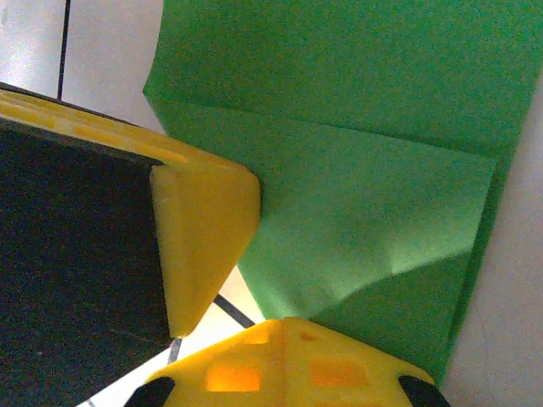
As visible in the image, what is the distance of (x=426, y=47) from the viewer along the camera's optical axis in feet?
0.221

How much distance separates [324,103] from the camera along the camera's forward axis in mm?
81

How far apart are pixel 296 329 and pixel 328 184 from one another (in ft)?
0.111

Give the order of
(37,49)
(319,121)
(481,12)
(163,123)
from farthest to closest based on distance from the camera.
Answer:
(37,49) > (163,123) > (319,121) > (481,12)

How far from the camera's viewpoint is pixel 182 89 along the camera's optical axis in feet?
0.355

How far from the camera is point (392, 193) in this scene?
0.074m

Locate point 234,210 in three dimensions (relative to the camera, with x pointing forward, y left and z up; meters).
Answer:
(0.080, 0.008, -0.002)

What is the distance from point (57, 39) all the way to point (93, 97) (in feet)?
0.119

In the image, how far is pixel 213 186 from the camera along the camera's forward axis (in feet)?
0.230

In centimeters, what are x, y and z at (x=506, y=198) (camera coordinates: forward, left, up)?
(6.3, -4.2, 0.1)

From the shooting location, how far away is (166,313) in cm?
6.6

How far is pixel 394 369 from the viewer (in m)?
0.064

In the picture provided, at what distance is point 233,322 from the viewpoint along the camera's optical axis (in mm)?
107

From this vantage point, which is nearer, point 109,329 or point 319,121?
point 109,329

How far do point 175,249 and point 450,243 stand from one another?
0.169ft

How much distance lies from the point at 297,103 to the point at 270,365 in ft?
0.188

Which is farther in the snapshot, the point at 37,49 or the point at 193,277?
the point at 37,49

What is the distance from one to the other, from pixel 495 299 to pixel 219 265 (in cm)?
5.4

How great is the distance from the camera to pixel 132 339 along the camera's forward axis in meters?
0.065

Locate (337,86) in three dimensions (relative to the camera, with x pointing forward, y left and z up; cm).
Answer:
(7.9, -1.4, 2.6)

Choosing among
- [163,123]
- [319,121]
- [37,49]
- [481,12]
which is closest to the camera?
[481,12]

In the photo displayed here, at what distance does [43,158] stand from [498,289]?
0.254ft

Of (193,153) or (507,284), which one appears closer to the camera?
(507,284)
